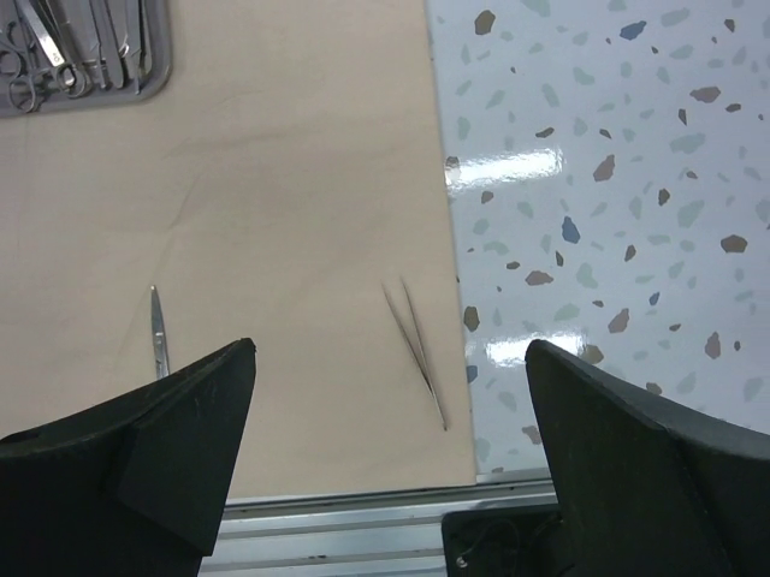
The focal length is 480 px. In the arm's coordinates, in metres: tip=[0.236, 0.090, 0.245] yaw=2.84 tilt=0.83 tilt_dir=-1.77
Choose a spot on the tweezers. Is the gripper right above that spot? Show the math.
Tweezers: at (418, 351)
Going straight down, the gripper lands at: (425, 303)
Error right in the picture ≈ -0.007 m
Error up in the picture ≈ -0.039 m
Picture right, in the arm's axes = (cos(yaw), sin(yaw)) = (cos(2.84), sin(2.84)) = (-0.955, 0.297)
Picture up, in the arm's axes = (-sin(yaw), cos(yaw)) = (-0.297, -0.955)
Move = error right × picture right + error up × picture up = -0.007 × (-0.955, 0.297) + (-0.039) × (-0.297, -0.955) = (0.018, 0.035) m
Goal = tip + move = (0.236, 0.090) + (0.018, 0.035) = (0.254, 0.125) m
Length of the move = √(0.018² + 0.035²) = 0.039 m
Lined up (within 0.02 m)? 0.039 ≥ 0.02, so no
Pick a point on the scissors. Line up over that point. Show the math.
Scissors: at (30, 30)
Going straight down, the gripper lands at: (425, 303)
Error right in the picture ≈ -0.325 m
Error up in the picture ≈ 0.223 m
Picture right, in the arm's axes = (cos(yaw), sin(yaw)) = (cos(2.84), sin(2.84)) = (-0.955, 0.297)
Picture up, in the arm's axes = (-sin(yaw), cos(yaw)) = (-0.297, -0.955)
Move = error right × picture right + error up × picture up = -0.325 × (-0.955, 0.297) + 0.223 × (-0.297, -0.955) = (0.244, -0.309) m
Goal = tip + move = (0.236, 0.090) + (0.244, -0.309) = (0.480, -0.219) m
Length of the move = √(0.244² + (-0.309)²) = 0.394 m
Lined up before the move (within 0.02 m)? 0.394 ≥ 0.02, so no
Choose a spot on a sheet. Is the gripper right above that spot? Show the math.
Sheet: at (271, 189)
Going straight down, the gripper lands at: (425, 303)
Error right in the picture ≈ -0.126 m
Error up in the picture ≈ 0.093 m
Picture right, in the arm's axes = (cos(yaw), sin(yaw)) = (cos(2.84), sin(2.84)) = (-0.955, 0.297)
Picture up, in the arm's axes = (-sin(yaw), cos(yaw)) = (-0.297, -0.955)
Move = error right × picture right + error up × picture up = -0.126 × (-0.955, 0.297) + 0.093 × (-0.297, -0.955) = (0.093, -0.126) m
Goal = tip + move = (0.236, 0.090) + (0.093, -0.126) = (0.329, -0.036) m
Length of the move = √(0.093² + (-0.126)²) = 0.157 m
Lined up (within 0.02 m)? 0.157 ≥ 0.02, so no
